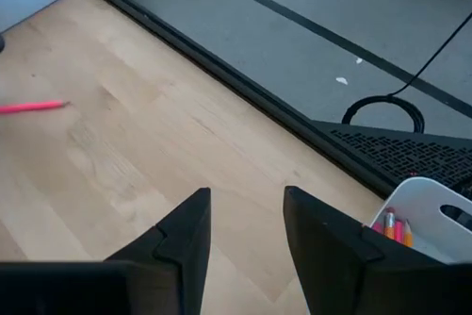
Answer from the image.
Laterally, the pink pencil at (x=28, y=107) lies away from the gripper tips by 26.0 cm left.
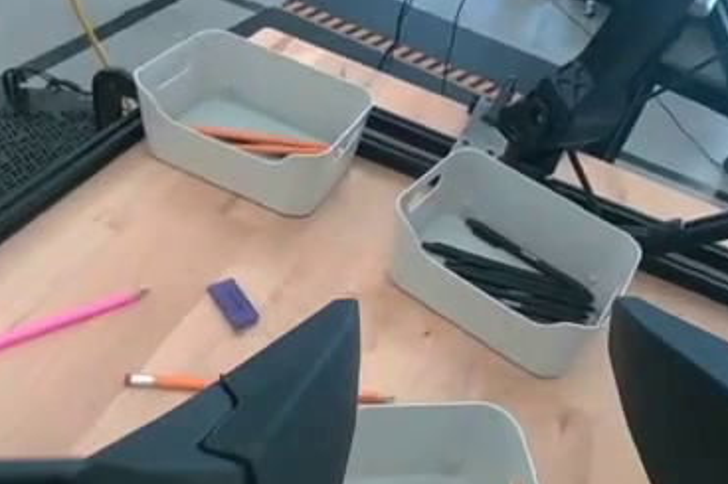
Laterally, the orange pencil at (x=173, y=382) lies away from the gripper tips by 19.2 cm left.
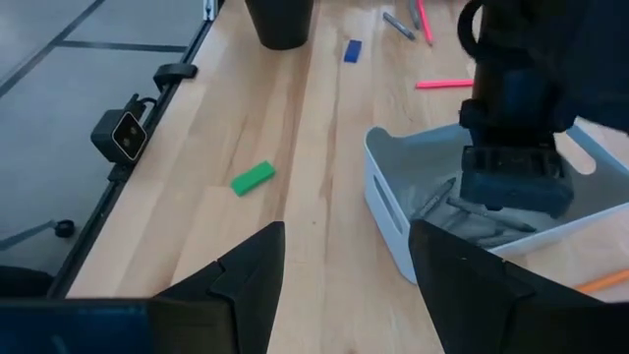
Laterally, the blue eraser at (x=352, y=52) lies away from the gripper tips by 4.6 cm right.
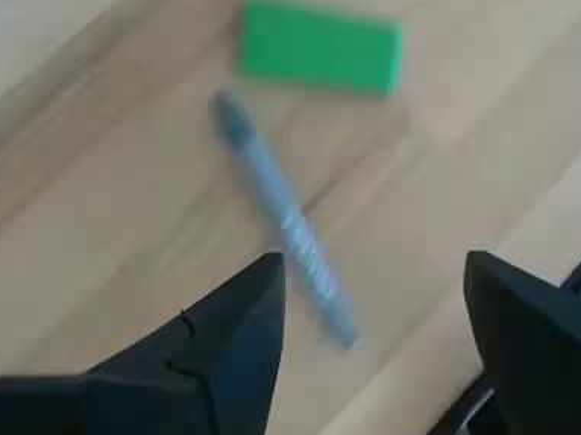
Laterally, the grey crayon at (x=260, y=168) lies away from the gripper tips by 3.1 cm left.
